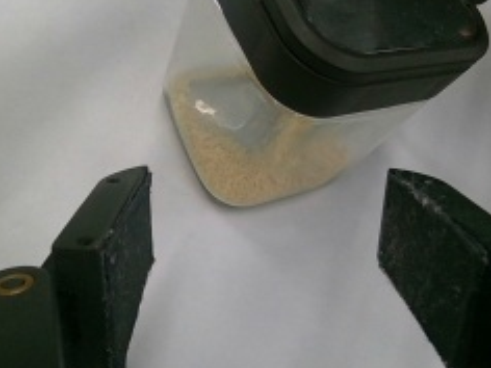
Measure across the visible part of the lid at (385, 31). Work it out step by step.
Real size ≈ 7.5 cm
Opposite edges: (231, 31), (483, 31)
Apparent size = 483 − 231 = 252 px
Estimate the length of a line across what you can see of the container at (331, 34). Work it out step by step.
Real size ≈ 10.7 cm
Opposite edges: (167, 75), (458, 75)
Apparent size = 458 − 167 = 291 px
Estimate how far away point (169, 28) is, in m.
0.214
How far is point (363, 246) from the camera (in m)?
0.194
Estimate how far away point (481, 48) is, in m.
0.130
